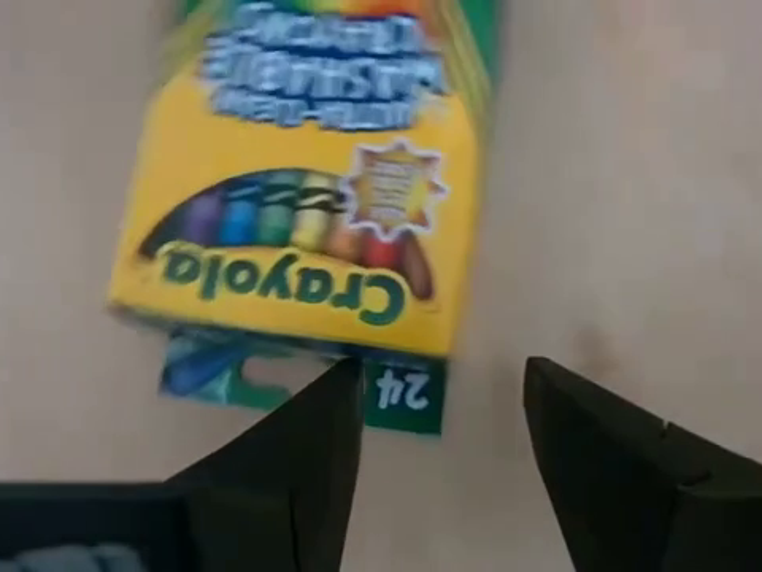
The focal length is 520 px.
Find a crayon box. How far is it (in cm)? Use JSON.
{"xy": [297, 240], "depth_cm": 10.6}
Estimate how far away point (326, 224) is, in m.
0.106
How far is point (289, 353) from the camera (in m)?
0.124
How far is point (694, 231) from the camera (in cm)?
12.9
